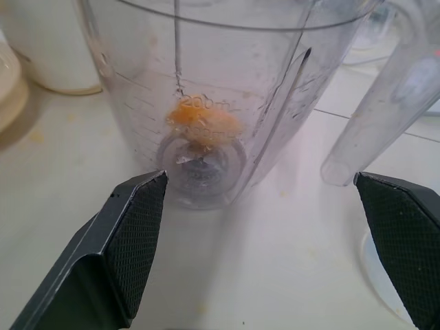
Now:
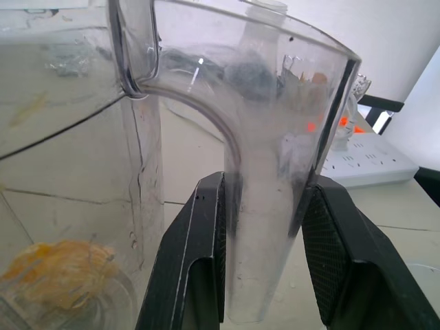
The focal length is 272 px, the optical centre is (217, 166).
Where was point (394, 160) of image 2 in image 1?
out of view
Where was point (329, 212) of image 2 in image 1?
on the gripper
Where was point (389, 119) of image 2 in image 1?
out of view
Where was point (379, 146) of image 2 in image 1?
out of view
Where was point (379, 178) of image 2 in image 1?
out of view
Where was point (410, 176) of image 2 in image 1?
out of view
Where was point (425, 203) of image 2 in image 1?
out of view
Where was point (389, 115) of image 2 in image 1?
out of view
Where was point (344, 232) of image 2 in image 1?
on the gripper
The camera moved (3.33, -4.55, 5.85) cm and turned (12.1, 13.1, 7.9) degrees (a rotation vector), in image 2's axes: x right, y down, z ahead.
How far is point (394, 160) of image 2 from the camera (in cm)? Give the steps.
Match in image 1: out of view, so can't triangulate
Estimated depth ≈ 37.3 cm
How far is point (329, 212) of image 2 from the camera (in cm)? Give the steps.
Match in image 1: it moves with the camera, so can't triangulate
Estimated depth ≈ 6.8 cm
